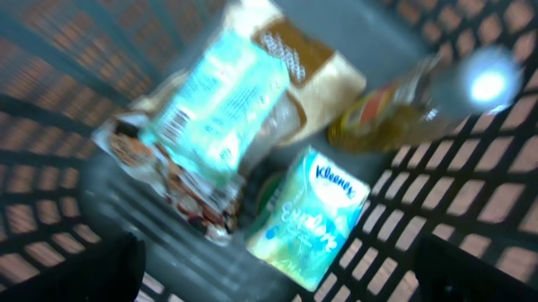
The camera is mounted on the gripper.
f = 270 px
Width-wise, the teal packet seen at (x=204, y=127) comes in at 2.8 inches.
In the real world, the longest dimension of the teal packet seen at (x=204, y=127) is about 4.9 inches.
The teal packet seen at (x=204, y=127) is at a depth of 8.5 inches.
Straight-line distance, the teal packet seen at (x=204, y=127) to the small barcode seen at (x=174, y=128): 0.9 inches.
